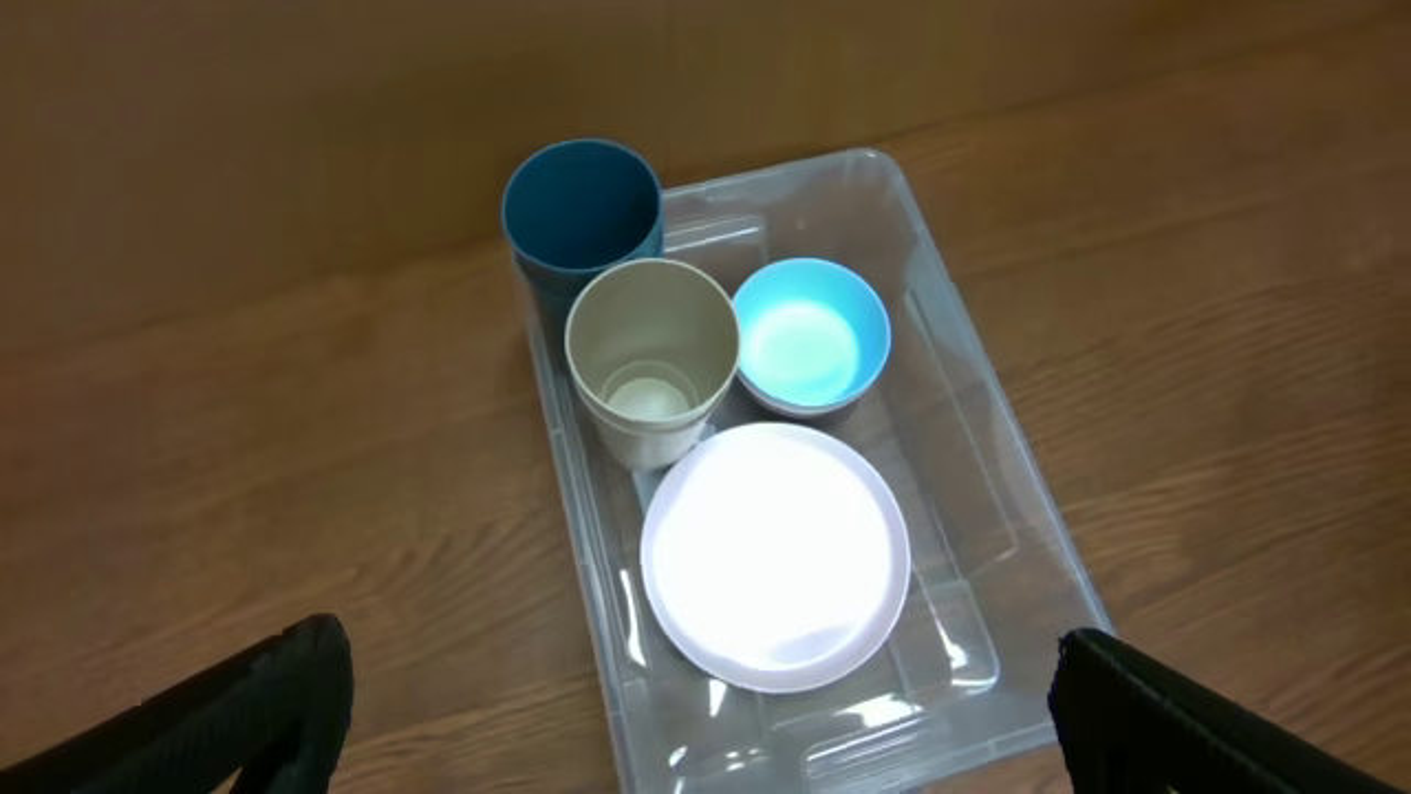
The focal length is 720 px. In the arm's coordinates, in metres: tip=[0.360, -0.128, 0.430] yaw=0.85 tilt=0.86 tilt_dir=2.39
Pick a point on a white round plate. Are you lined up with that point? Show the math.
White round plate: pixel (777, 552)
Going straight down, the gripper lands at: (679, 690)
Offset right in the image ≈ 0.068 m
Offset up in the image ≈ 0.093 m
Image right, in the arm's axes = (cos(yaw), sin(yaw)) = (cos(0.85), sin(0.85)) = (0.660, 0.751)
Image up, in the arm's axes = (-sin(yaw), cos(yaw)) = (-0.751, 0.660)
Move = offset right · image right + offset up · image up = 0.068 · (0.660, 0.751) + 0.093 · (-0.751, 0.660) = (-0.025, 0.112) m
Target = tip + move = (0.360, -0.128) + (-0.025, 0.112) = (0.335, -0.016) m
Length of the move = √((-0.025)² + 0.112²) = 0.115 m
Lined up (within 0.02 m)? 0.115 ≥ 0.02, so no
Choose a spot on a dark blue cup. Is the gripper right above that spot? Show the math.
Dark blue cup: pixel (580, 208)
Going straight down, the gripper lands at: (679, 690)
Offset right in the image ≈ -0.069 m
Offset up in the image ≈ 0.277 m
Image right, in the arm's axes = (cos(yaw), sin(yaw)) = (cos(0.85), sin(0.85)) = (0.660, 0.751)
Image up, in the arm's axes = (-sin(yaw), cos(yaw)) = (-0.751, 0.660)
Move = offset right · image right + offset up · image up = -0.069 · (0.660, 0.751) + 0.277 · (-0.751, 0.660) = (-0.254, 0.131) m
Target = tip + move = (0.360, -0.128) + (-0.254, 0.131) = (0.106, 0.003) m
Length of the move = √((-0.254)² + 0.131²) = 0.286 m
Lined up (within 0.02 m)? 0.286 ≥ 0.02, so no
